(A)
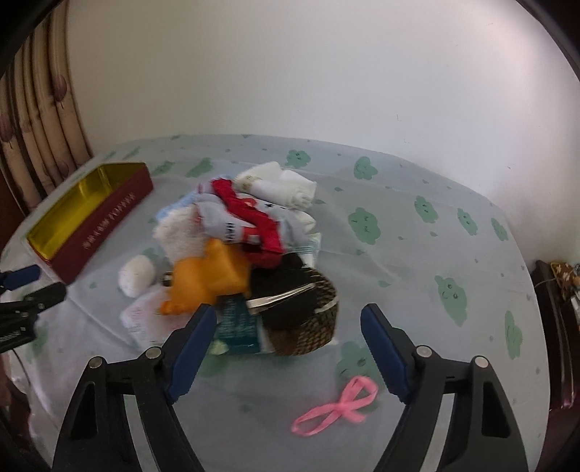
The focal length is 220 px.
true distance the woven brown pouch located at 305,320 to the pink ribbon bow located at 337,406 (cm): 7.8
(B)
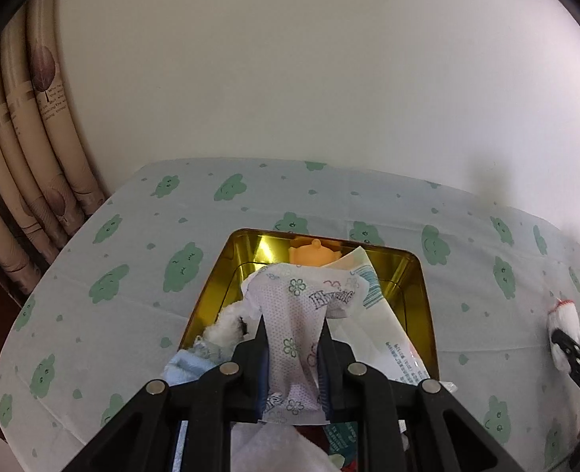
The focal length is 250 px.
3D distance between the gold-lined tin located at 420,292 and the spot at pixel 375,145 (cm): 26.8
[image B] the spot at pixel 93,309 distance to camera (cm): 20.8
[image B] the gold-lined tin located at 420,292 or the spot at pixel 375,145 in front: gold-lined tin located at 420,292
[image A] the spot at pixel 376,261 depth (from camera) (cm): 23.9
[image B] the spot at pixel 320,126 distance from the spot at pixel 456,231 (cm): 26.4
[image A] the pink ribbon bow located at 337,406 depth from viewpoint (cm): 13.4
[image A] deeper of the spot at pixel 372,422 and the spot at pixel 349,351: spot at pixel 349,351
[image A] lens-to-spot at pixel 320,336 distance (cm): 13.7
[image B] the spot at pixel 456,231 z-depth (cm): 29.8
